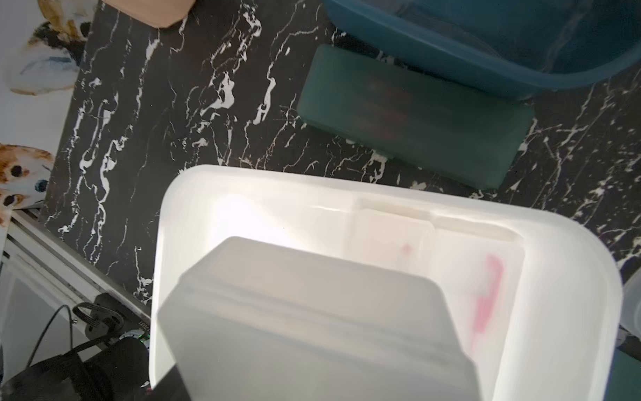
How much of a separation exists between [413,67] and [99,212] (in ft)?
1.403

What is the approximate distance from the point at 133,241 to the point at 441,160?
381mm

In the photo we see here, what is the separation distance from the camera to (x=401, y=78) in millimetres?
219

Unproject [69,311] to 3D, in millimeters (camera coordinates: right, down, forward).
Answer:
(-361, 149, 315)

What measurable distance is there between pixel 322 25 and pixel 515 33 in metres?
0.179

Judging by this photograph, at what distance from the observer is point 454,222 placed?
215mm

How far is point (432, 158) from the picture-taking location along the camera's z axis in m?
0.216

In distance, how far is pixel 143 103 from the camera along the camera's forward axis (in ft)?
0.970

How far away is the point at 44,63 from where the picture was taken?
311 mm

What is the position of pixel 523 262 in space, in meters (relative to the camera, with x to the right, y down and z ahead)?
(0.173, 0.050, 0.210)

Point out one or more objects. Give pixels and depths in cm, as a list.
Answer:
- dark green case [411, 115]: 21.8 cm
- frosted white pencil case [462, 270]: 21.7 cm

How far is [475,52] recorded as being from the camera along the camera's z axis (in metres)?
0.166

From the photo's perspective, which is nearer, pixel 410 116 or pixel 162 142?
pixel 410 116

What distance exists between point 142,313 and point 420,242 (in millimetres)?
358

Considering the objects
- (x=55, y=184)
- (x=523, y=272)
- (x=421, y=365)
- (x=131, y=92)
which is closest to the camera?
(x=421, y=365)

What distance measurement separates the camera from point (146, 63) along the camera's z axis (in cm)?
29.3

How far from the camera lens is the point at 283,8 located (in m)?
0.261

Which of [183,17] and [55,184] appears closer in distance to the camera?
[183,17]
